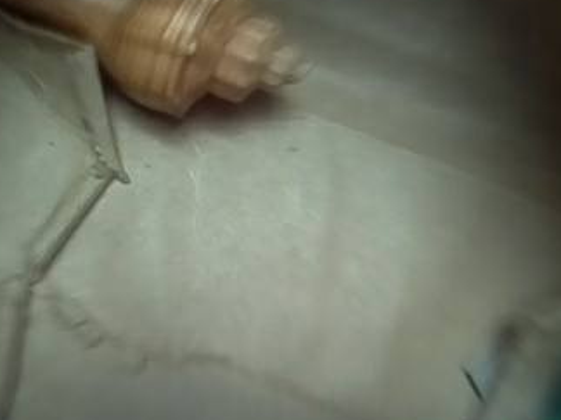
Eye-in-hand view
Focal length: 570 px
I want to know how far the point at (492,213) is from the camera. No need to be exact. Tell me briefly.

It's about 14cm away.

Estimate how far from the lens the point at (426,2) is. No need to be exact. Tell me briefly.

The point at (426,2) sits about 13cm away.

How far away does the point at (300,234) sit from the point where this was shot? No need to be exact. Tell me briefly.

Roughly 13cm.

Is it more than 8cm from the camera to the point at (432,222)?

yes

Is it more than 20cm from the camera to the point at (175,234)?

no

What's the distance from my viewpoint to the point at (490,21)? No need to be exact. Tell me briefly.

Approximately 13cm.

